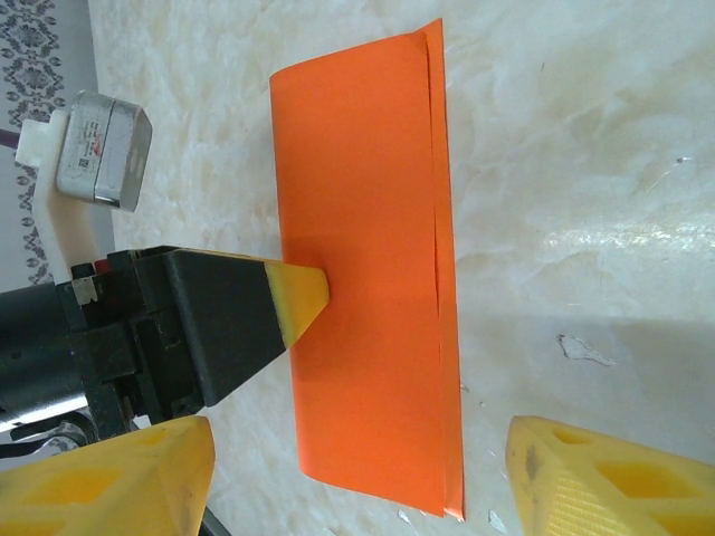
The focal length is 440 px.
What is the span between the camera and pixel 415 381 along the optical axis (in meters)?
0.185

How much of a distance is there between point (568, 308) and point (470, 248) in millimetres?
40

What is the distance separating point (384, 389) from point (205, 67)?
277 millimetres

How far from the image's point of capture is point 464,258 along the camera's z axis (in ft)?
0.538

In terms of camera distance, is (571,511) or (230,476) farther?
(230,476)

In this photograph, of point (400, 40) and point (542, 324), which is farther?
point (400, 40)

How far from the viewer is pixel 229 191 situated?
0.316 metres

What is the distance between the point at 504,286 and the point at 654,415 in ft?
0.186

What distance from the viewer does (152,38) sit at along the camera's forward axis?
41.6 centimetres

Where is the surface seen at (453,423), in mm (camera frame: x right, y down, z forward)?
(38, 60, 175)

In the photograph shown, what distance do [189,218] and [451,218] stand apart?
28.7 cm

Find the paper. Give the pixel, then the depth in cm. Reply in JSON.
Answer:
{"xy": [358, 469], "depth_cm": 21.6}

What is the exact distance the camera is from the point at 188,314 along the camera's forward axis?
157 mm

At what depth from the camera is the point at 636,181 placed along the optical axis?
117 millimetres

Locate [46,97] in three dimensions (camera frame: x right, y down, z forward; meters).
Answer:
(-0.459, -0.259, 0.641)

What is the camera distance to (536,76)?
13.5 centimetres

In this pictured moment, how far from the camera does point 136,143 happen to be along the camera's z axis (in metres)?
0.176

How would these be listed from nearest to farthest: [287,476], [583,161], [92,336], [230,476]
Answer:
[583,161], [92,336], [287,476], [230,476]
